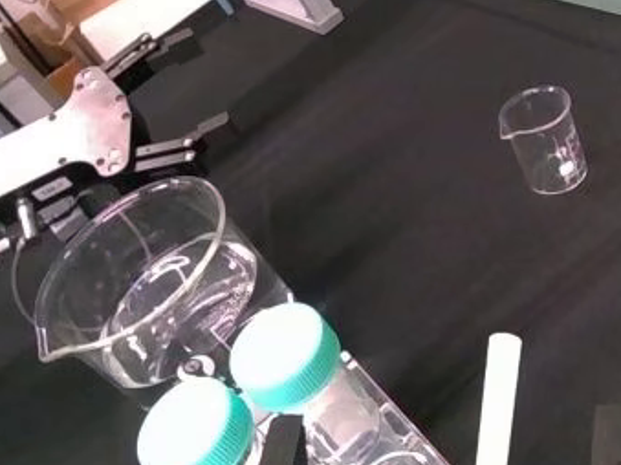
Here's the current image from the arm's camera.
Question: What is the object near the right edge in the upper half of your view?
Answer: A small glass beaker

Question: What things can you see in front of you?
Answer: I can see a large and a small glass beaker, two containers with teal-rimmed white lids in a clear holder, a white rod and a robot arm with a gripper.

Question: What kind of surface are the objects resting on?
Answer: They are resting on a plain black tabletop or cloth.

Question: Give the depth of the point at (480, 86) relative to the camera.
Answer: 48.9 centimeters.

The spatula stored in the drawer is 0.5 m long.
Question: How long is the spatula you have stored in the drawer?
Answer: 0.5 m

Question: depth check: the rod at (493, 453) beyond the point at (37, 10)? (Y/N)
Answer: N.

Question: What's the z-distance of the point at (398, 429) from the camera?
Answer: 27.2 centimeters.

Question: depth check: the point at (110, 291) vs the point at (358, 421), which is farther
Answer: The point at (110, 291).

